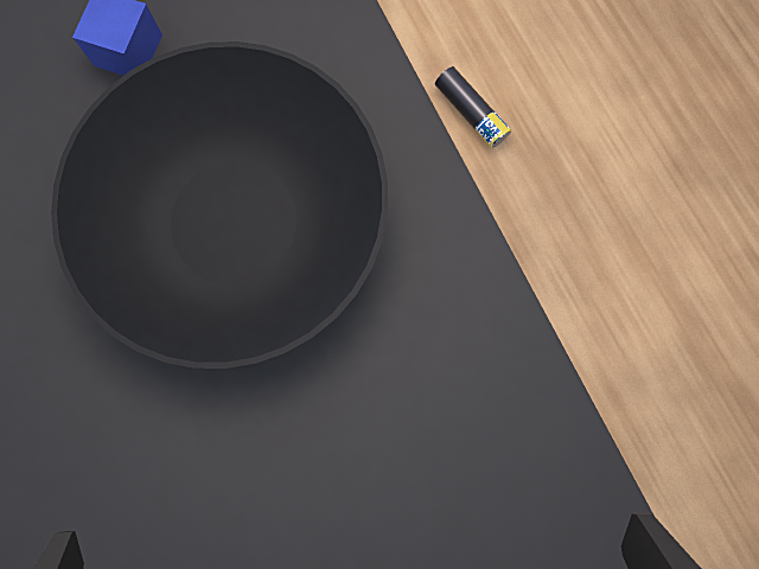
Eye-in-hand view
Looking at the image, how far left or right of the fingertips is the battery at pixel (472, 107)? 9.1 centimetres right
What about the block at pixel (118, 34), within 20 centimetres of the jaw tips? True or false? false
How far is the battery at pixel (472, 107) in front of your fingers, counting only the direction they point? 28.5 centimetres
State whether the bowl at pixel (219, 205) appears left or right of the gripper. left
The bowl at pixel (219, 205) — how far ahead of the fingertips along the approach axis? 27.0 centimetres
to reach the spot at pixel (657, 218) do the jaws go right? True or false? true
